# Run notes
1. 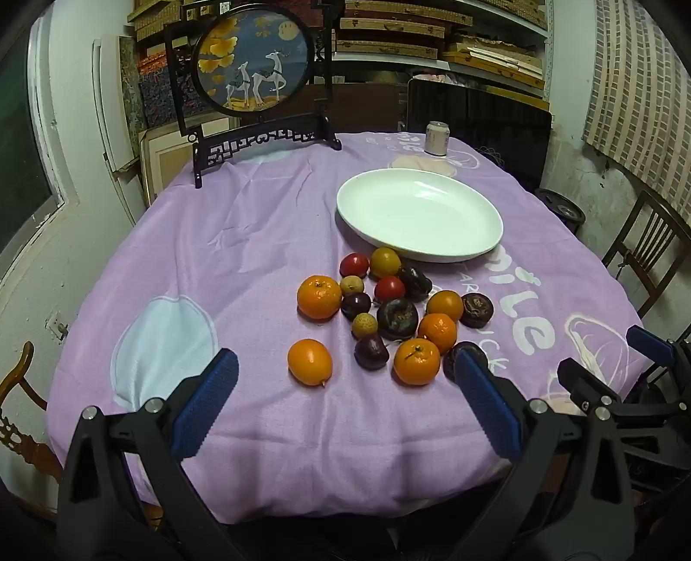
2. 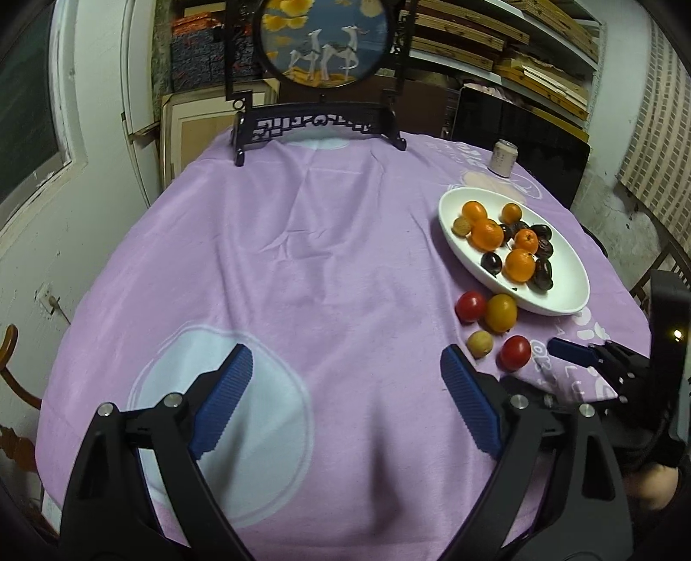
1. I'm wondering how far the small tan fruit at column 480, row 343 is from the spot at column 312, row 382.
Around 14 cm, point to point.
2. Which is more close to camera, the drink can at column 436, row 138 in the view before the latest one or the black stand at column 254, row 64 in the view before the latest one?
That's the black stand.
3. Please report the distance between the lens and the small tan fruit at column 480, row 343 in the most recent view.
The depth is 20 cm.
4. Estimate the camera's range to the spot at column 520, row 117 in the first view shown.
I'd say 107 cm.
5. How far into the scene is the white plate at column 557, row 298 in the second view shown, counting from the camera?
I'd estimate 27 cm.
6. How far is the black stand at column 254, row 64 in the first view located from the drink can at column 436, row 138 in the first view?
I'd say 50 cm.
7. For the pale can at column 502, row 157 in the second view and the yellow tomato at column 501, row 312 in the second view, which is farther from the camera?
The pale can is deeper.
